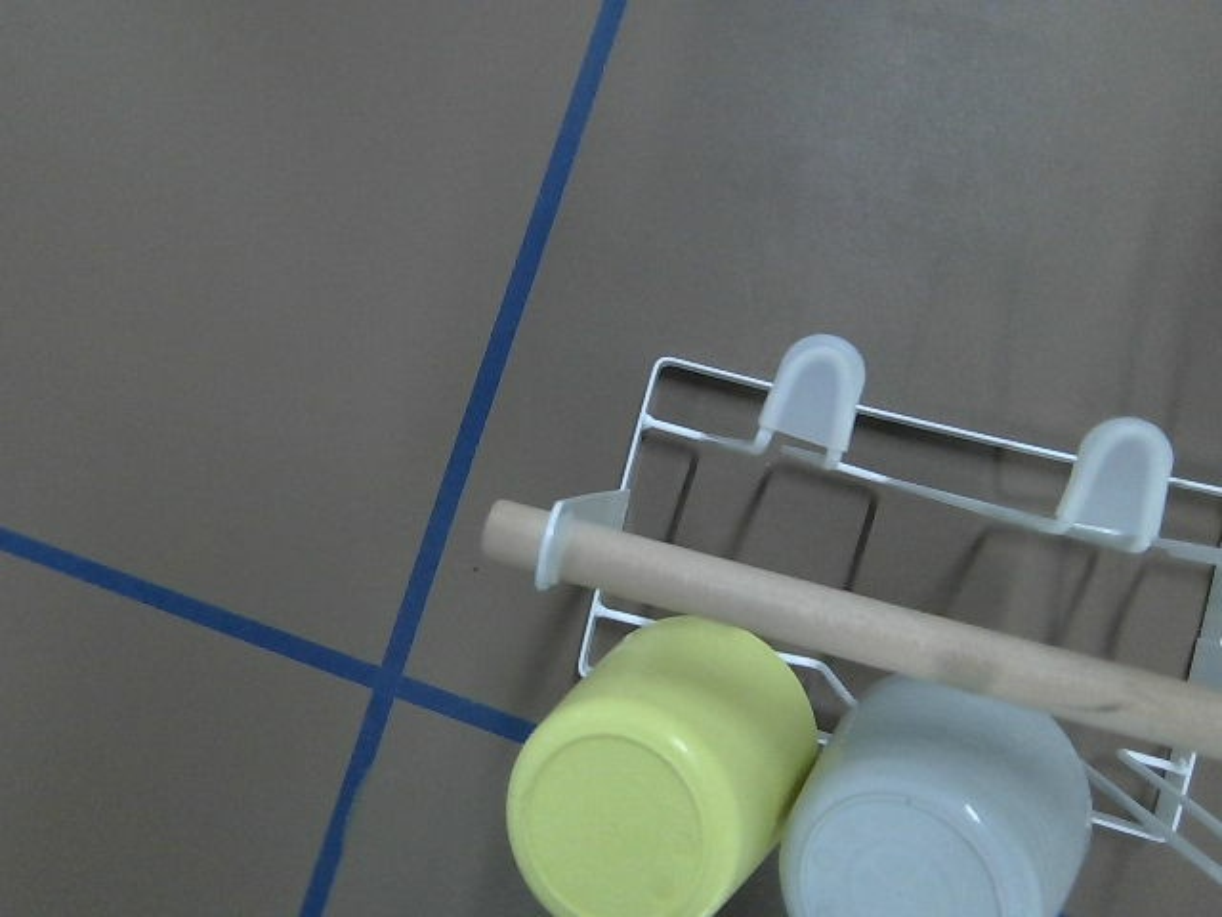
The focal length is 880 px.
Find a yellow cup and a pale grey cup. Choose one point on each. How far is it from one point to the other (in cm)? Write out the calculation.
Yellow cup: pixel (659, 784), depth: about 20.0 cm
Pale grey cup: pixel (936, 812), depth: about 19.5 cm
Offset in the image plane: about 6.1 cm
Depth offset = 20.0 - 19.5 = 0.5 cm
Total distance = sqrt(offset in the image plane^2 + depth offset^2) = sqrt(6.1^2 + 0.5^2) = 6.1 cm
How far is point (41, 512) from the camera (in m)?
0.39
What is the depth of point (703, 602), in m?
0.19
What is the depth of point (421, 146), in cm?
37.8
